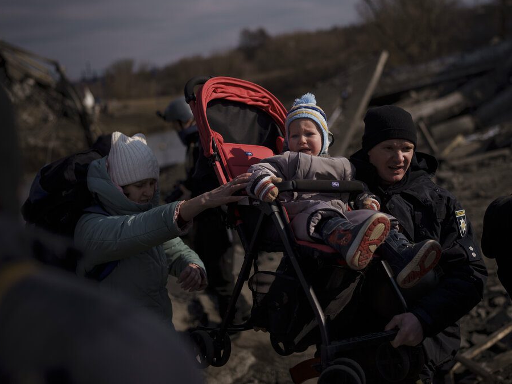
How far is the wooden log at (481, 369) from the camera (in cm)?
340.6
